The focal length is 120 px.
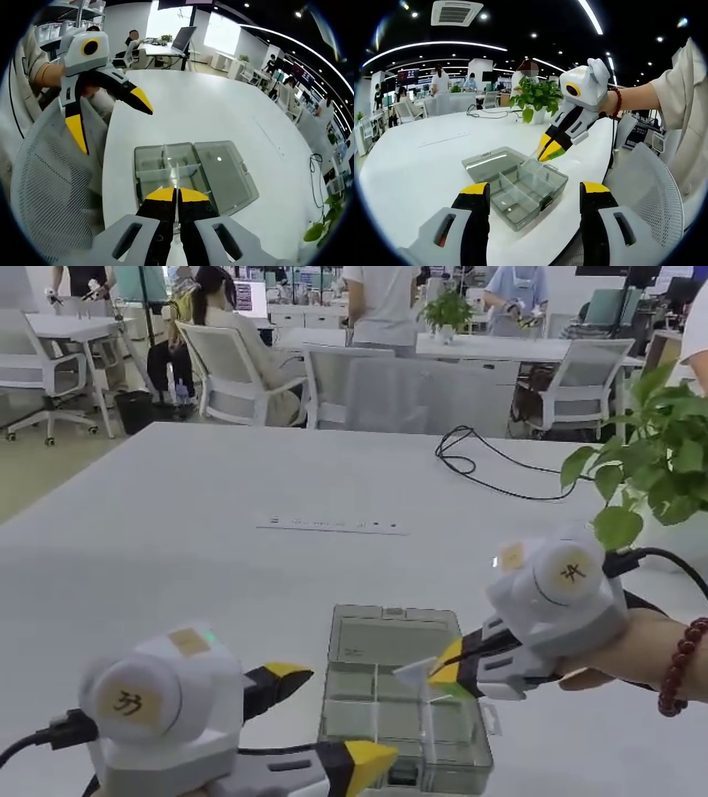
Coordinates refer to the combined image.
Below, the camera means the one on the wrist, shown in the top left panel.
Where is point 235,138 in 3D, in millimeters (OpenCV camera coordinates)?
(183, 8, 340)

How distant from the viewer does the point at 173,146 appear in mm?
230

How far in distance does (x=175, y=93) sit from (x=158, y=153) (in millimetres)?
316

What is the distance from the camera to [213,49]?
3703 millimetres

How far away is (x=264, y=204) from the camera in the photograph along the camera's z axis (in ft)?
0.649

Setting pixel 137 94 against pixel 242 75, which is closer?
pixel 137 94

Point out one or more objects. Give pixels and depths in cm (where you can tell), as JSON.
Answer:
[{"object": "box", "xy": [221, 172], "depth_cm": 22.3}, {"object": "divider", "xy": [176, 176]}]

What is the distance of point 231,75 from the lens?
3.124 meters

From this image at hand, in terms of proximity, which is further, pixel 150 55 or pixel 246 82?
pixel 246 82

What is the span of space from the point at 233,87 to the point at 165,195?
2.623 ft

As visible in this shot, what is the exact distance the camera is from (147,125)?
1.044 feet

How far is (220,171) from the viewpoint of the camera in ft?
0.737

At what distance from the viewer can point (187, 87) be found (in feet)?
1.718

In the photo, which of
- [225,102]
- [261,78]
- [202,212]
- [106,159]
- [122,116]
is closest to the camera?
[202,212]

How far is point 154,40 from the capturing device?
2.293 meters

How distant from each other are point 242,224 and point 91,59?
0.410 m

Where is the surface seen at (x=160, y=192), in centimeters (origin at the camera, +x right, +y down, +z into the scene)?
(-1.5, 4.9, 9.2)

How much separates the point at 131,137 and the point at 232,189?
264 mm
